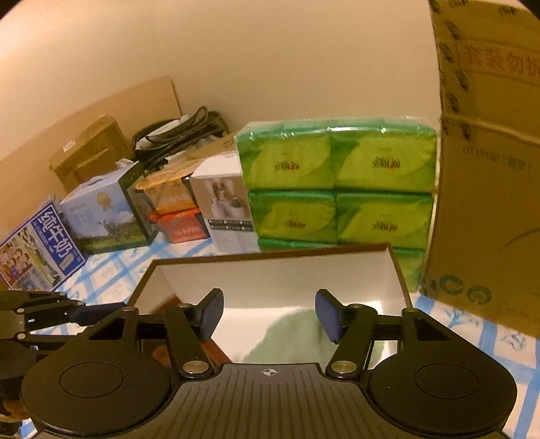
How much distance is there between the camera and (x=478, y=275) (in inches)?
9.51

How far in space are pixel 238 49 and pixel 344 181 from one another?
989 millimetres

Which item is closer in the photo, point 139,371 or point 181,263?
point 139,371

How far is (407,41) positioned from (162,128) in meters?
1.176

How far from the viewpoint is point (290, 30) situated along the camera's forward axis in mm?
709

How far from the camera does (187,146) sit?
1.074m

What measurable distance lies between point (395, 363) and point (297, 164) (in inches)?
11.42

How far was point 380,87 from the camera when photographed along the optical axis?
0.650 meters

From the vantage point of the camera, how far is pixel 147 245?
62.6cm

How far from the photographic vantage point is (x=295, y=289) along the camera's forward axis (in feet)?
1.139

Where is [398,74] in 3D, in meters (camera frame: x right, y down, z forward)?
(0.393, -0.483, 0.581)

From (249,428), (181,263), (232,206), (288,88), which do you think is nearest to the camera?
(249,428)

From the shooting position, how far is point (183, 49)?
111.0cm

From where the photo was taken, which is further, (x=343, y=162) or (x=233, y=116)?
(x=233, y=116)

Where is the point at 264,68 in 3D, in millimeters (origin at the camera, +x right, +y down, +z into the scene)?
(-16, -688, 892)

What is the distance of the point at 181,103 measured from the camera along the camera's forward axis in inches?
56.04

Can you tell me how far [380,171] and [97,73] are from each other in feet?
5.368

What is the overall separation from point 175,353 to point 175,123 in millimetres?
1350

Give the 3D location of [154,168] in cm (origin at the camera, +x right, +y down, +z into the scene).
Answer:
(-51.3, -29.3, 103.0)

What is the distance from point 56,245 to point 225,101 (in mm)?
1024

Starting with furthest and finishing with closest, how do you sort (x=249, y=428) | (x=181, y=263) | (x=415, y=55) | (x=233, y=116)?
(x=233, y=116) > (x=415, y=55) > (x=181, y=263) > (x=249, y=428)

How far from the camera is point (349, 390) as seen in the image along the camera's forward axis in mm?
48

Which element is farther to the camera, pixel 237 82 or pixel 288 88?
pixel 237 82
